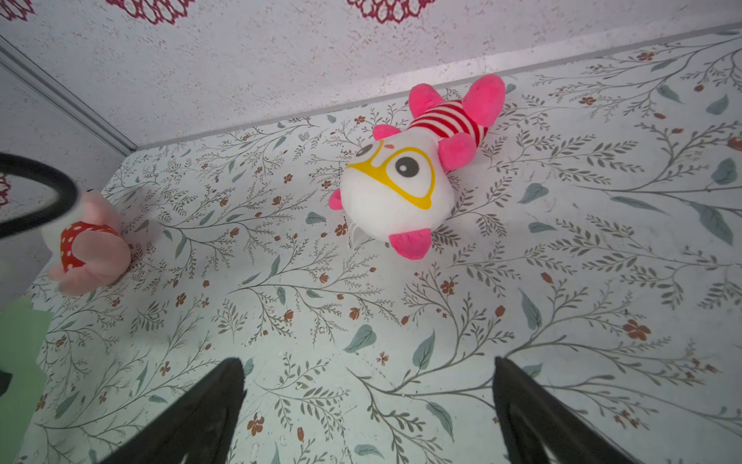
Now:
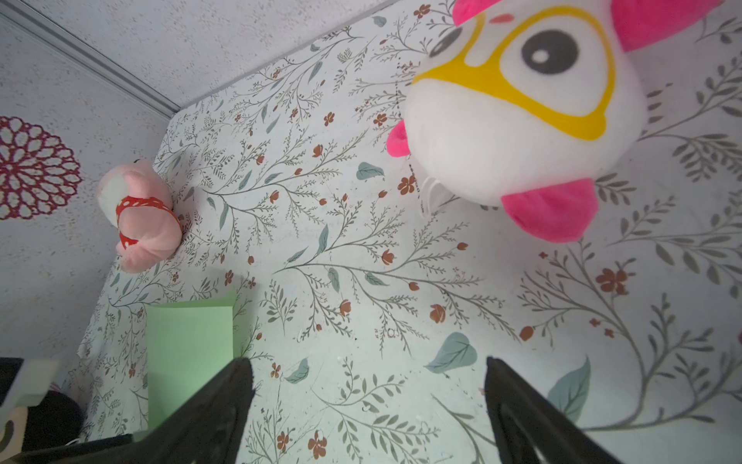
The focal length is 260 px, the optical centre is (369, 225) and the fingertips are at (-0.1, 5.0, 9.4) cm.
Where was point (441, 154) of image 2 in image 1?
[358, 210]
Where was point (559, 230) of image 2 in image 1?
[413, 253]
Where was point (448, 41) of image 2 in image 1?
[365, 150]
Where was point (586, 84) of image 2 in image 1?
[422, 183]
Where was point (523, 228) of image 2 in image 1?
[399, 254]
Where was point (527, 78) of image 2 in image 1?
[397, 177]
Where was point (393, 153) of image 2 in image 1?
[333, 208]
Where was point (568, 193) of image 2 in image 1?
[418, 235]
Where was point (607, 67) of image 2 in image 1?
[431, 177]
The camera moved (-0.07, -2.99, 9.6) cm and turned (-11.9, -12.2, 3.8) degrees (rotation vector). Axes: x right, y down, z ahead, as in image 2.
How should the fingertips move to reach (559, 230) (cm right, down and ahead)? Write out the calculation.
In image 1: (413, 253)
Lens distortion: small
With the camera's turn undone = (413, 253) rotated by (11.9, 12.2, -3.8) degrees = (473, 194)
Parallax in x = 473 - 559 = -86 px
Pixels from centre = 473 - 369 = 104 px
Depth = (focal length * move right - pixels from centre * move ahead) / parallax = (260 * (-0.07) - 104 * 9.6) / (-86) = (-18.2 - 998.4) / (-86) = -1016.6 / (-86) = 11.8 cm
Right of the camera = (x - centre x) * depth / focal length = (559 - 369) * 11.8 / 260 = 8.6 cm
Down from the camera = (y - centre y) * depth / focal length = (230 - 225) * 11.8 / 260 = 0.2 cm
From the fingertips = (right, down, depth) - fingertips = (8.6, 0.2, 11.8) - (-0.1, 5.0, 9.4) = (8.7, -4.8, 2.4) cm
Between the fingers? no
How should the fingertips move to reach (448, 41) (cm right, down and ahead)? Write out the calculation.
In image 1: (365, 150)
Lens distortion: small
With the camera's turn undone = (365, 150) rotated by (11.9, 12.2, -3.8) degrees = (416, 83)
Parallax in y = 83 - 41 = 42 px
Pixels from centre = 83 - 225 = -142 px
Depth = (focal length * move down - pixels from centre * move ahead) / parallax = (260 * (-2.99) - (-142) * 9.6) / 42 = (-777.4 - (-1363.2)) / 42 = 585.8 / 42 = 13.9 cm
Right of the camera: about 4.2 cm
Down from the camera: about -9.2 cm
From the fingertips = (right, down, depth) - fingertips = (4.2, -9.2, 13.9) - (-0.1, 5.0, 9.4) = (4.3, -14.2, 4.5) cm
Between the fingers? no
